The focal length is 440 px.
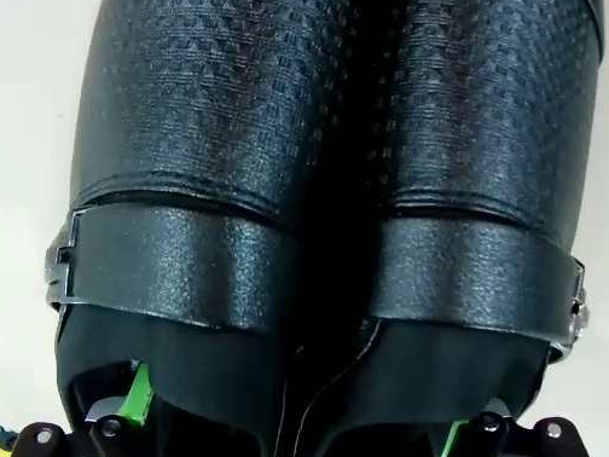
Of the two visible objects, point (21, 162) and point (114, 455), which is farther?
point (21, 162)

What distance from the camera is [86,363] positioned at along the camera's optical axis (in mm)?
96

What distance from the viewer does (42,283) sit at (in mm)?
182

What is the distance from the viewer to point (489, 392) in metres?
0.087

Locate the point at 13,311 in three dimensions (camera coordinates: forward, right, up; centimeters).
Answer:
(19.2, -15.2, -4.4)

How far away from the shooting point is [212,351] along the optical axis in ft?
0.286

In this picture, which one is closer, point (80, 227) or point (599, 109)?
point (80, 227)

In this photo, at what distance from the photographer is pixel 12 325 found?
0.645 ft

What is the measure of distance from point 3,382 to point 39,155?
6.44 inches

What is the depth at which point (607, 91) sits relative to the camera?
138mm

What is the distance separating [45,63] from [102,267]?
104 mm

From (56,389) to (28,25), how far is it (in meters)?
0.196

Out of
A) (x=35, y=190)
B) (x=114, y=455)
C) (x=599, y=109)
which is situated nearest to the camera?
(x=114, y=455)

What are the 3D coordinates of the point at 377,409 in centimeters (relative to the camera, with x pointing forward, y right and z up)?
(8.7, 1.6, -3.8)

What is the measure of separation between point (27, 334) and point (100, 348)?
0.482ft

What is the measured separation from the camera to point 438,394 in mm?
84

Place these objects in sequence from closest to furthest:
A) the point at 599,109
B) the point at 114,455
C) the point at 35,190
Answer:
the point at 114,455 < the point at 599,109 < the point at 35,190

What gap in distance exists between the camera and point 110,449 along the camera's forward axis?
0.084 meters

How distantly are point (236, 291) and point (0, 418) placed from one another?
281 mm

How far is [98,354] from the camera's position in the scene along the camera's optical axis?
0.310ft

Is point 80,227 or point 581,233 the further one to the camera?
point 581,233

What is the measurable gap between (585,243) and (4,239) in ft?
0.875

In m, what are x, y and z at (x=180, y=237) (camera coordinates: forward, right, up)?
(0.084, -0.024, -0.002)
